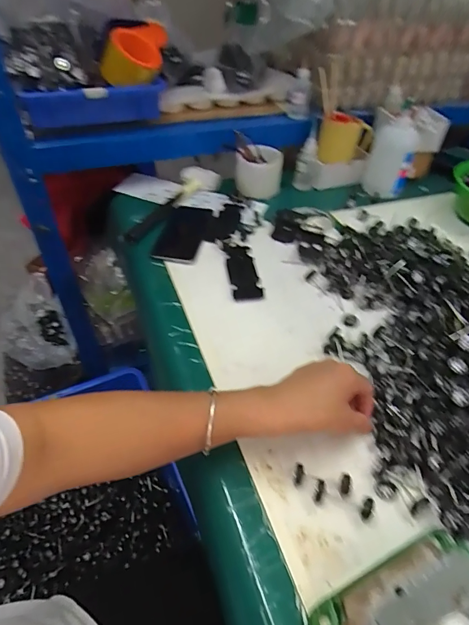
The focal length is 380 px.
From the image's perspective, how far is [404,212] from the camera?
71.3 cm

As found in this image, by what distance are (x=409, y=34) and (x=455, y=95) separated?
0.246 meters

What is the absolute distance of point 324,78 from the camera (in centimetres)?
75.0

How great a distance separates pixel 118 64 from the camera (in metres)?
0.631

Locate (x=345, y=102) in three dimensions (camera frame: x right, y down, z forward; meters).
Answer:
(0.252, -0.476, 0.854)

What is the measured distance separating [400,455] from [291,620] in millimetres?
183

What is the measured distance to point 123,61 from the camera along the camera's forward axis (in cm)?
62.2

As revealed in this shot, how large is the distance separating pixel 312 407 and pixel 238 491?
109 millimetres

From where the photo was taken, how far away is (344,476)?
36.5 centimetres

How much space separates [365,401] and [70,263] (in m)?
0.716

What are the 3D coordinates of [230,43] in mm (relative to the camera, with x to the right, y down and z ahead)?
(-8, -571, 800)

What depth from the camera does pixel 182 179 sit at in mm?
781

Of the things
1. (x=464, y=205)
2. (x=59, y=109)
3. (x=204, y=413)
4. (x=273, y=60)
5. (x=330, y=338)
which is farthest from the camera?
(x=273, y=60)

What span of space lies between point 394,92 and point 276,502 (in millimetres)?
822

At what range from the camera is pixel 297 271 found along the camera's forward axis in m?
0.596

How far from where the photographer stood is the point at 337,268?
589mm

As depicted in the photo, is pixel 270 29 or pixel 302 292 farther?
pixel 270 29

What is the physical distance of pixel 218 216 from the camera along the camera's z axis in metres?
0.707

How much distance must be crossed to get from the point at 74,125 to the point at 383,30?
2.071ft

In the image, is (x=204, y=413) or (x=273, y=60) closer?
(x=204, y=413)

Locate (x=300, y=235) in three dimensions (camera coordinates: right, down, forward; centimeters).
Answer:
(11.8, -13.6, 67.1)

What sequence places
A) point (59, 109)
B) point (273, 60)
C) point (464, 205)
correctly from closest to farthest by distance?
point (59, 109) → point (464, 205) → point (273, 60)

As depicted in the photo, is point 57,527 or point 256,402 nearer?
point 256,402
